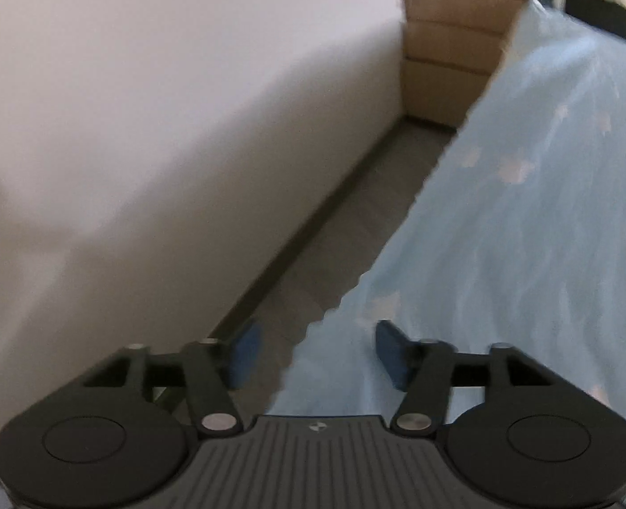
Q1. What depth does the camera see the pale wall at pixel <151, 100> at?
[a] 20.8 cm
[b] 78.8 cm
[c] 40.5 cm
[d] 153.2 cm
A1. c

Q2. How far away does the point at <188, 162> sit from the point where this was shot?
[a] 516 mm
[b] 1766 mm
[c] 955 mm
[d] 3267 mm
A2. a

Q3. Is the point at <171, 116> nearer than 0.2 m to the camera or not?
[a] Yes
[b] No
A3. b

